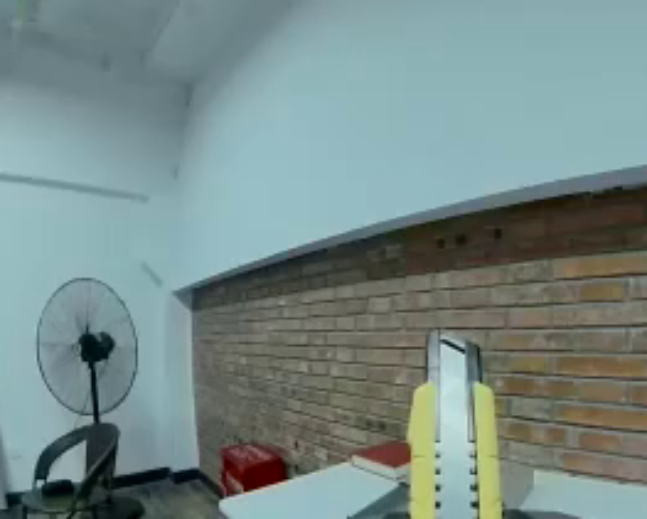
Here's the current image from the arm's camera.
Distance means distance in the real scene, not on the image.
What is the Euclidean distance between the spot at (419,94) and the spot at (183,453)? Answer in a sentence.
A straight line from the spot at (419,94) to the spot at (183,453) would be 2.84 m long.
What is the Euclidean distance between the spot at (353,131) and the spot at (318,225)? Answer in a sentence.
A straight line from the spot at (353,131) to the spot at (318,225) would be 0.33 m long.
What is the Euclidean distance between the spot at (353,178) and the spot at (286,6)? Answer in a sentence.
A straight line from the spot at (353,178) to the spot at (286,6) would be 1.42 m long.
